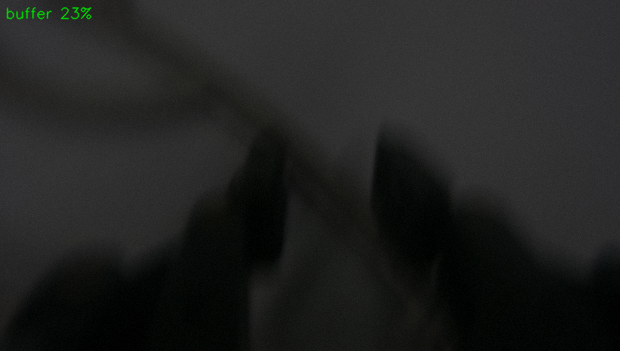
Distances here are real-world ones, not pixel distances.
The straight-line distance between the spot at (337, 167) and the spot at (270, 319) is 6 cm.
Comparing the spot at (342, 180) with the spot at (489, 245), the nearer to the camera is the spot at (489, 245).
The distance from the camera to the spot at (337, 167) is 13 cm.
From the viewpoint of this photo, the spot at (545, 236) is 14 cm away.
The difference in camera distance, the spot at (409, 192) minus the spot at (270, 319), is -4 cm.
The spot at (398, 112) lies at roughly 14 cm from the camera.
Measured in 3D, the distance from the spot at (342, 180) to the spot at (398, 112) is 5 cm.
